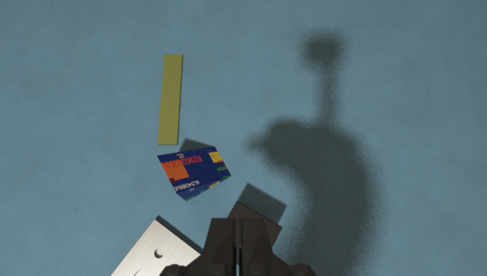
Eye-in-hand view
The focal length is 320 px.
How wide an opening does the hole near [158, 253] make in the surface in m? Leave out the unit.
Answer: 0.010
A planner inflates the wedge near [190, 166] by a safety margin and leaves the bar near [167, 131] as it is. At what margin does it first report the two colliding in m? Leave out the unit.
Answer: 0.024
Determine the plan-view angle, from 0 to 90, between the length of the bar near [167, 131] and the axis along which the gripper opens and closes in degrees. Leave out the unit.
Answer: 90
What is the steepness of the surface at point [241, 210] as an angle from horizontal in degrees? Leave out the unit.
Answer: 0
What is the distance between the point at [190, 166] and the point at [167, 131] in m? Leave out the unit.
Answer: 0.075
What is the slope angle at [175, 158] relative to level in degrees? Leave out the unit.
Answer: 50
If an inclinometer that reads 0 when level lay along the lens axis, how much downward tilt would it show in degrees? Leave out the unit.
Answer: 73
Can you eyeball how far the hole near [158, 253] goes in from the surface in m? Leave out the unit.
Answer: 0.006
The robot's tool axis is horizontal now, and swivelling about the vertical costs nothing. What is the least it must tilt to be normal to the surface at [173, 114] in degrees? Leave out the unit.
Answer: 90
